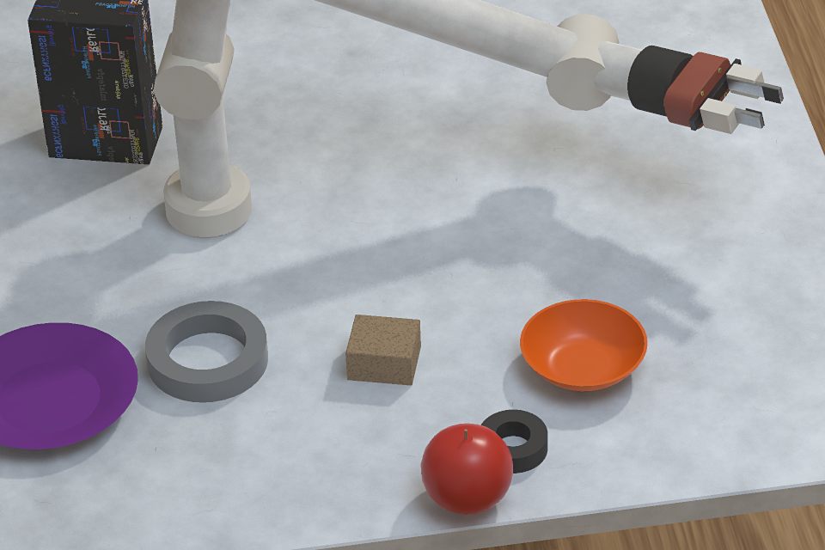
**Question:** How far away from the viewer does the plate at (61, 384) sit?
**Answer:** ~2.64 m

**Question:** What's the distance from my viewpoint to the bowl at (583, 344)?
**Answer:** ~2.65 m

**Question:** Say whether the spot at (809, 541) sits closer to the lens than the box at (96, 79) does.
**Answer:** no

**Question:** Give the depth of the spot at (517, 185) relative to the camera.
**Answer:** ~2.84 m

**Question:** please estimate depth for the spot at (455, 185)
**Answer:** ~2.84 m

